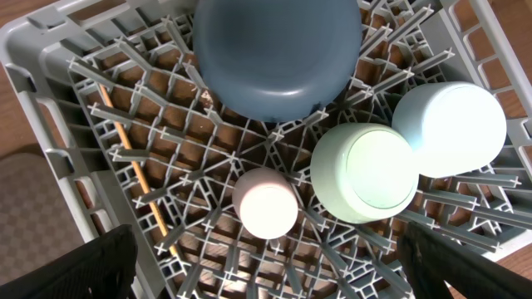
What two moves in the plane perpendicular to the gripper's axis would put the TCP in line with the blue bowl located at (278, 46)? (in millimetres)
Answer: 13 right; 52 up
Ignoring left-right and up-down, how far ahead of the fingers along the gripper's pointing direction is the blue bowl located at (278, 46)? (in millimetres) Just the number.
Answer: 225
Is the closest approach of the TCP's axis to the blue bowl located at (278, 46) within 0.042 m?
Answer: No
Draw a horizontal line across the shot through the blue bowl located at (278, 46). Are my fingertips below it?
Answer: Yes
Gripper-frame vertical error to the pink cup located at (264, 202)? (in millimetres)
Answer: 86 down
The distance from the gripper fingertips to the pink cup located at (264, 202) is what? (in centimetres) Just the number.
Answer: 16.9
